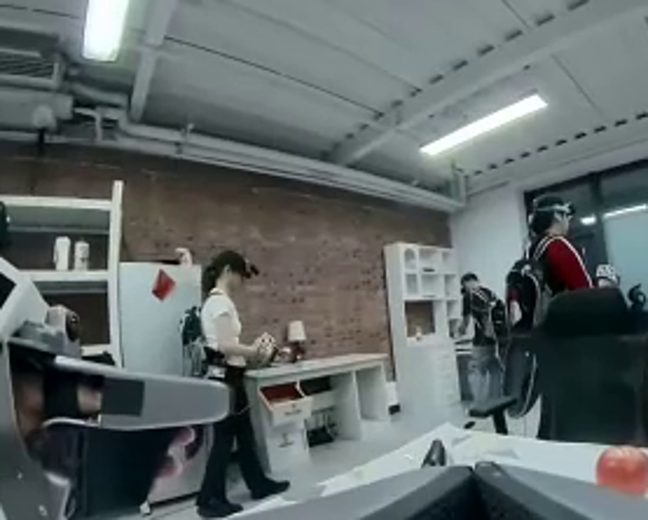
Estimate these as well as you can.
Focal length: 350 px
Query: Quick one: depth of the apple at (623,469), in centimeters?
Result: 28.4 centimeters.
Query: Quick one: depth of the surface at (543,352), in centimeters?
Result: 116.7 centimeters.
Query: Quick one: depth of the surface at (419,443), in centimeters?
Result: 70.6 centimeters.
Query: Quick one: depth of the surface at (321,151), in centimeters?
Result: 389.9 centimeters.
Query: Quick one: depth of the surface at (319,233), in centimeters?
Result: 377.6 centimeters.
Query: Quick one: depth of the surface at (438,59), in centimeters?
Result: 239.4 centimeters.
